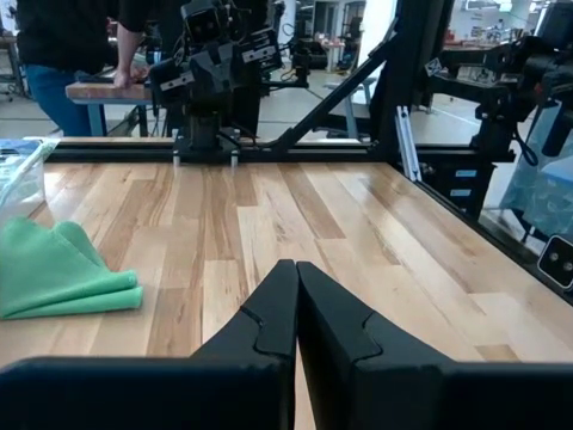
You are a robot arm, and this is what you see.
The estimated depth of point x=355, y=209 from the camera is 58 centimetres.
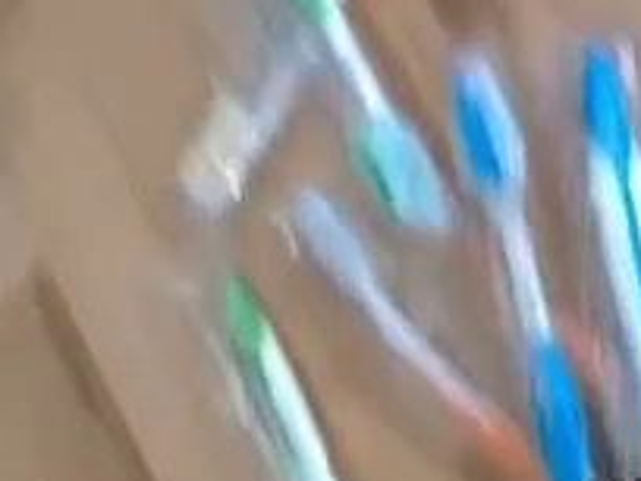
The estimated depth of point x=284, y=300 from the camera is 29 centimetres.
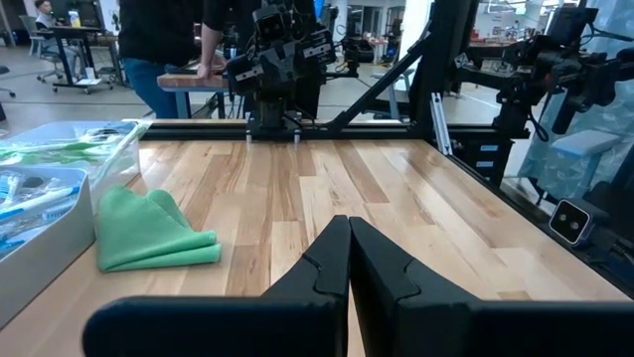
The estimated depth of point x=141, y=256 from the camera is 34 centimetres.
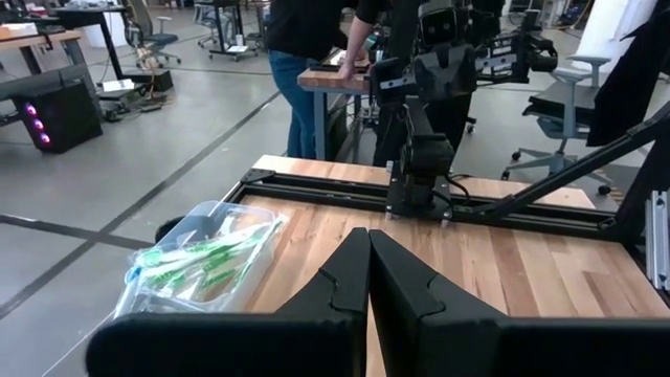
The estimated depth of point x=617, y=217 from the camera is 61 centimetres.
